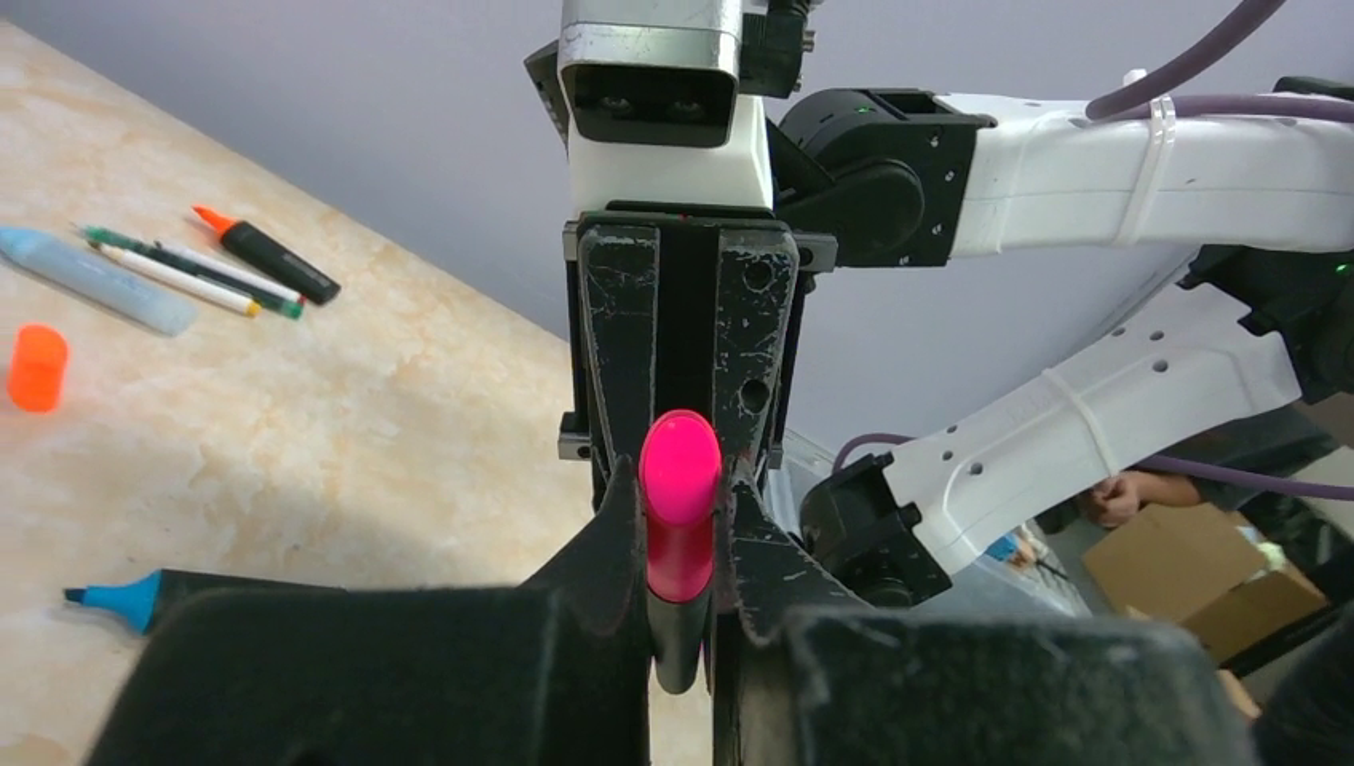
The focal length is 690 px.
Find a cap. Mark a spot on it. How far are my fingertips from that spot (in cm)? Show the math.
Where the fingertips would meet: pixel (688, 472), depth ≈ 14.9 cm
Cap: pixel (40, 343), depth ≈ 29.8 cm
Forward = object depth − fingertip depth = 29.8 − 14.9 = 14.9 cm
Right of the fingertips ≈ -28.3 cm
Down from the fingertips ≈ -3.6 cm
Straight-line distance = √(forward² + right² + down²) = √(14.9² + (-28.3)² + (-3.6)²) = 32.2 cm
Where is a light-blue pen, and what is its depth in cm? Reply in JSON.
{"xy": [40, 254], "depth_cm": 35.2}
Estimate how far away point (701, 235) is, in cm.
19.0
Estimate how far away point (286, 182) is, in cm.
55.0
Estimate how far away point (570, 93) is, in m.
0.168
